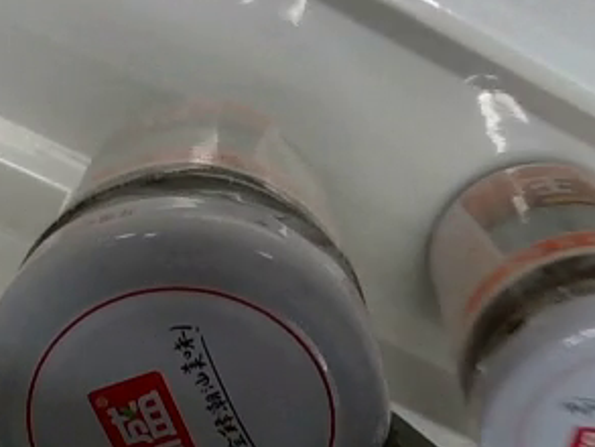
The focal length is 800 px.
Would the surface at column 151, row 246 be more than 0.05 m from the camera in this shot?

Yes

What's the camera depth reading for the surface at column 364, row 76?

I'd say 0.244 m.

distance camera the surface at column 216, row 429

I'd say 0.109 m.

